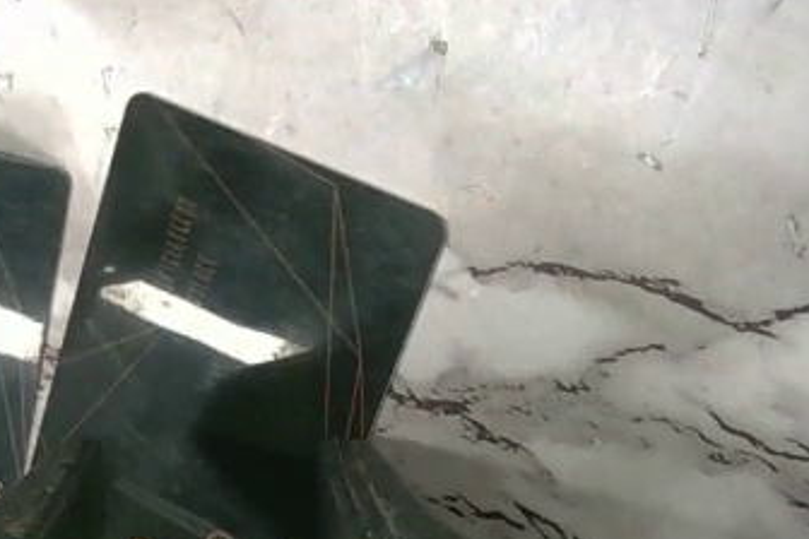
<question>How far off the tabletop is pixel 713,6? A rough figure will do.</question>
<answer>about 0 centimetres</answer>
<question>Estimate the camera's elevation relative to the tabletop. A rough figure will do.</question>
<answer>about 14 centimetres</answer>
